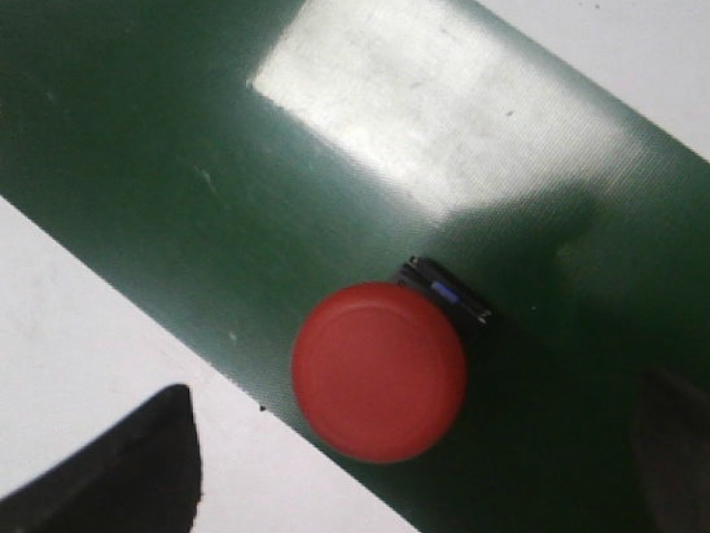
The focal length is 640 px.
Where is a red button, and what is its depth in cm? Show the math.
Location: (378, 354)
Endpoints: (315, 309), (440, 434)
Apparent size = sqrt((440 - 315)^2 + (434 - 309)^2) = 177 px
Actual size: about 3.6 cm
Depth = focal length * actual size / apparent size = 640 * 3.6 / 177 = 13.0 cm
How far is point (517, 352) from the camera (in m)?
0.202
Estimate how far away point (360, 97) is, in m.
0.210
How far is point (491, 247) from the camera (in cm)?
20.3
